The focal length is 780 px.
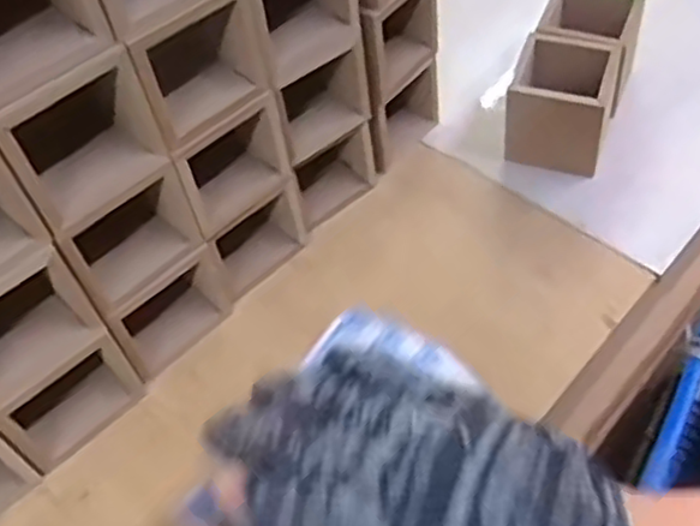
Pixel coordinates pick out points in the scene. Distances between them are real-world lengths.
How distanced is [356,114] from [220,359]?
0.158 m

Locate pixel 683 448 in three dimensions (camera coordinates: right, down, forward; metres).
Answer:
(0.480, 0.266, 1.070)

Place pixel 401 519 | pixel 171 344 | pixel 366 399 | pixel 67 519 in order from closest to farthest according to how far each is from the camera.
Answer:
pixel 401 519 < pixel 366 399 < pixel 67 519 < pixel 171 344

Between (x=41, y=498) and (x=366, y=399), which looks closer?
(x=366, y=399)

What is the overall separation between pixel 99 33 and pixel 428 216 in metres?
0.239

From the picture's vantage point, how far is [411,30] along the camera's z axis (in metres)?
0.488

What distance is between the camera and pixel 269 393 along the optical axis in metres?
0.283

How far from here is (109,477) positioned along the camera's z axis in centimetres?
40.3

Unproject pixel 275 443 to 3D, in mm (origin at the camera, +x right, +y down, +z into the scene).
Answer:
(-23, 59, 260)

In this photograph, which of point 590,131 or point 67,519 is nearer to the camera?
point 67,519

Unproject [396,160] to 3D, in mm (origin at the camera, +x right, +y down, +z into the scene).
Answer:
(34, -70, 527)

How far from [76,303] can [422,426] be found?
0.189 m

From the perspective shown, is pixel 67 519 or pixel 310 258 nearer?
pixel 67 519

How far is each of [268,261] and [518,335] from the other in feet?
0.506

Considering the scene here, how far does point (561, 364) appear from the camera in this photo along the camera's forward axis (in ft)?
1.375

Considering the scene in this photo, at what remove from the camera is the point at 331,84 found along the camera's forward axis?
45.2cm

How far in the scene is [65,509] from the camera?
395 mm

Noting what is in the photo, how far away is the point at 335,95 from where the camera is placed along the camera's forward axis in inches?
17.88

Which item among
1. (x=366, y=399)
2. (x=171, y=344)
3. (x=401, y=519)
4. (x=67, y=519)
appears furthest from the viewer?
(x=171, y=344)

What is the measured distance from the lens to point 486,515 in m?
0.233

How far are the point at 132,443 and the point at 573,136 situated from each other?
11.94 inches

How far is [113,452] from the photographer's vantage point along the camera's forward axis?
1.351ft

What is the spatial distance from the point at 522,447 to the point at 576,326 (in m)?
0.177
